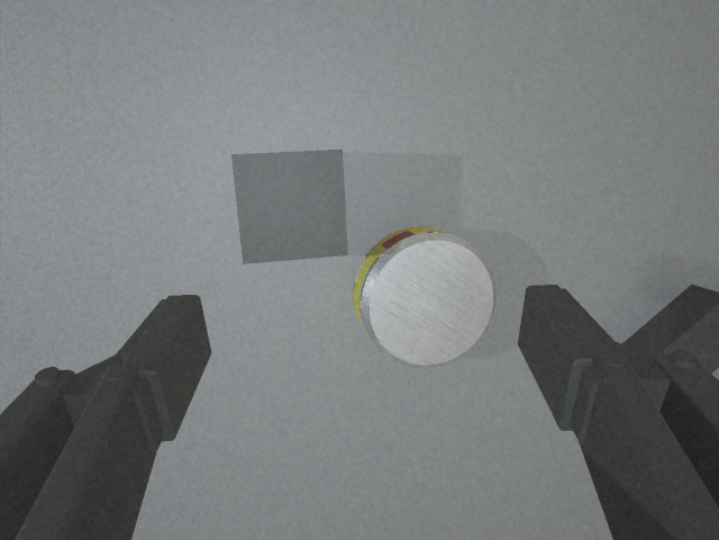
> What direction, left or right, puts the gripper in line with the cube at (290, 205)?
left
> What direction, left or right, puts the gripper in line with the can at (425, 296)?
right
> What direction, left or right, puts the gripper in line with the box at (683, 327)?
right
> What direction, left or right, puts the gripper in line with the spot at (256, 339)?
left
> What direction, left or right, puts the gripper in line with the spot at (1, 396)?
left
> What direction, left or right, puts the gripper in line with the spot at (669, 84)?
right
